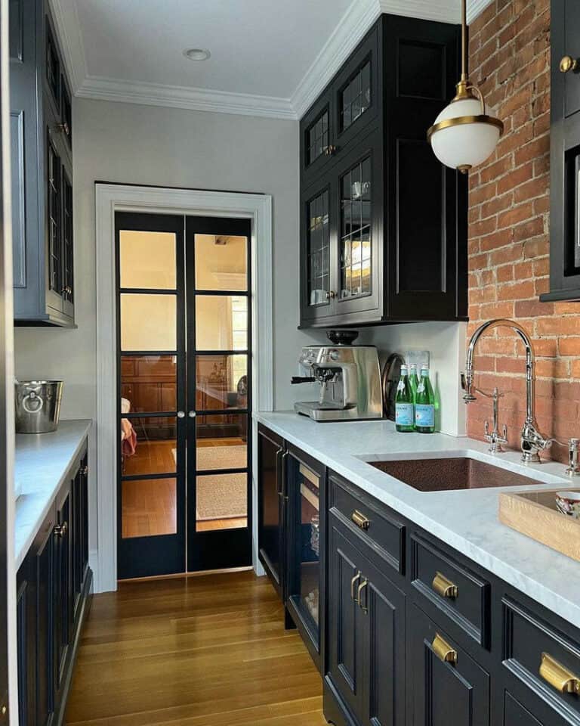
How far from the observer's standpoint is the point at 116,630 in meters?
2.81

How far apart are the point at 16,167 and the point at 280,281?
168 centimetres

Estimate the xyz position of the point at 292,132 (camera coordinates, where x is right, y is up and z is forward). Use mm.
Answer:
(16, 1393, 3529)

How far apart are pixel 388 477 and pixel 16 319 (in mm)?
1454

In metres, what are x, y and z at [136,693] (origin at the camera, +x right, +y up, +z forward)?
(-0.60, -1.30, 2.29)

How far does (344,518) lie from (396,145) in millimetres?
1493

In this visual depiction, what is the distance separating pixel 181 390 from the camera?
3.44 metres

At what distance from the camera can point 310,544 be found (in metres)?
2.53

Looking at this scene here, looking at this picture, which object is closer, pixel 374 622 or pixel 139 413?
pixel 374 622

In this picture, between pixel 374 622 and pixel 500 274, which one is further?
pixel 500 274

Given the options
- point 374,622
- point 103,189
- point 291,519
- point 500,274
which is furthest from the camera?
point 103,189

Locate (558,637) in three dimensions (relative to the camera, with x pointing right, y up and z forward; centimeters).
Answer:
(44, -45, 95)

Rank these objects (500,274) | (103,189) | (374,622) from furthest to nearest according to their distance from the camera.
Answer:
(103,189)
(500,274)
(374,622)

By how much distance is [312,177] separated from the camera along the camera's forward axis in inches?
129

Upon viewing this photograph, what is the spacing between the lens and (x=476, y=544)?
117 centimetres

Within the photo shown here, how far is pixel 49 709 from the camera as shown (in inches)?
69.1

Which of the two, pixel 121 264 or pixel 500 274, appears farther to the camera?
pixel 121 264

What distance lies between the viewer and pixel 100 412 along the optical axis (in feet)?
10.6

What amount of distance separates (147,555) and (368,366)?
170 cm

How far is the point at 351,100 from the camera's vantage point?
274 cm

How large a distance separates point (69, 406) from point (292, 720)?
1.95 m

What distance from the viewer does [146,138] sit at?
10.8ft

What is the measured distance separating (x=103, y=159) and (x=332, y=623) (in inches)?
104
